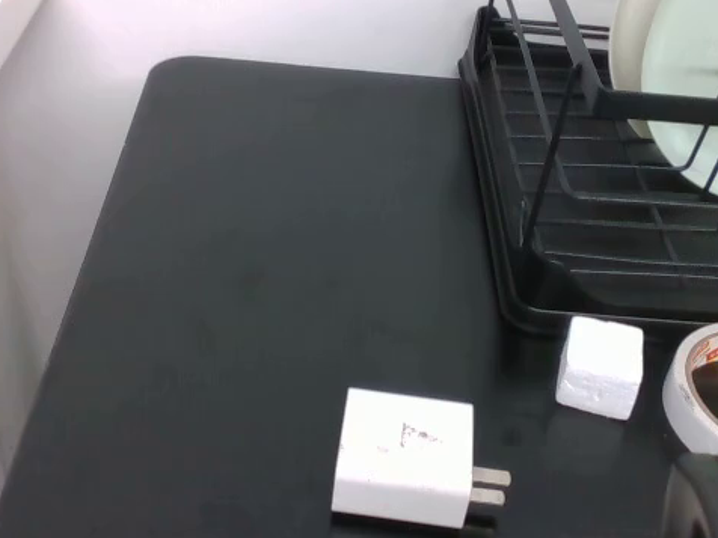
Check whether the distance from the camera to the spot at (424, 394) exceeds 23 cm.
yes
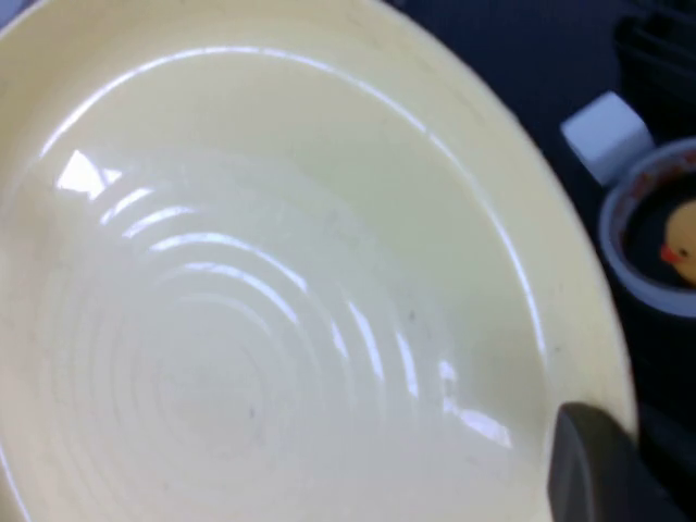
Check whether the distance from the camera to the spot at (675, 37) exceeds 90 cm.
no
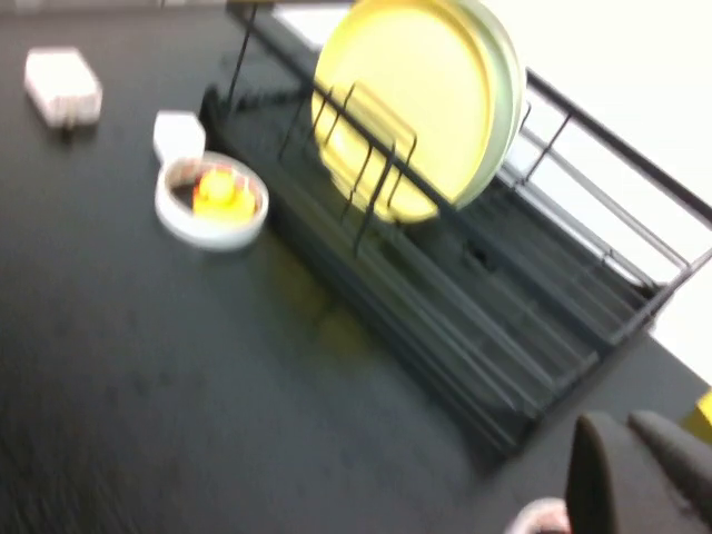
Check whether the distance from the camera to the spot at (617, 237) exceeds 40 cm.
yes
